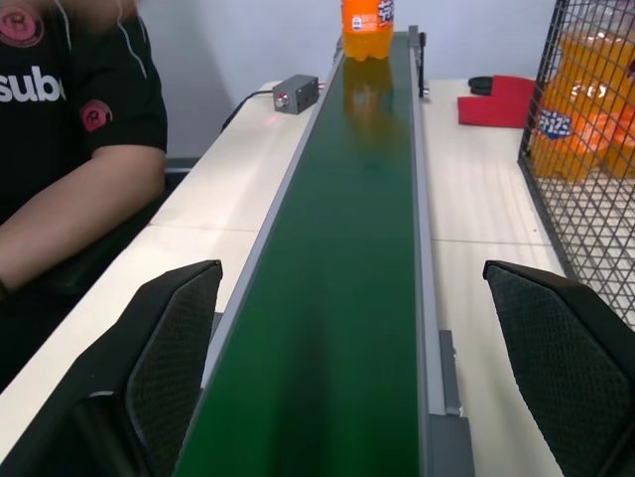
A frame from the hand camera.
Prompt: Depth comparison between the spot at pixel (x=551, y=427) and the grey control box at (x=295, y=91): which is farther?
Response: grey control box at (x=295, y=91)

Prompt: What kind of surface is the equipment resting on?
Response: It is resting on a pale, light-coloured tabletop.

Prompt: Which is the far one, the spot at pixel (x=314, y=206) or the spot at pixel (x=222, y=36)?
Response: spot at pixel (x=222, y=36)

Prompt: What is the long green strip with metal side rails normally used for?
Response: It is a conveyor belt, used to carry items from one place to another.

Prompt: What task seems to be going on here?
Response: A gripper seems to be set up to pick up drinks arriving on a moving belt.

